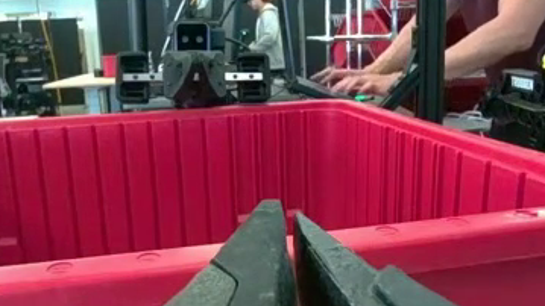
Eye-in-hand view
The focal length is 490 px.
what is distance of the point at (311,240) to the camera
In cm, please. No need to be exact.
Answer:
Its depth is about 9 cm.
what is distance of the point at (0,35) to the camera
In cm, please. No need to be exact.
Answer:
Its depth is about 450 cm.
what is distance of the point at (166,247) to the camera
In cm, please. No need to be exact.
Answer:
Its depth is about 58 cm.
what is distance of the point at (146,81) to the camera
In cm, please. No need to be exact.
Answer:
Its depth is about 59 cm.
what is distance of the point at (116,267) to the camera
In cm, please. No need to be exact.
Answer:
Its depth is about 18 cm.
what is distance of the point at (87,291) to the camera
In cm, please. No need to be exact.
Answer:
Its depth is about 17 cm.
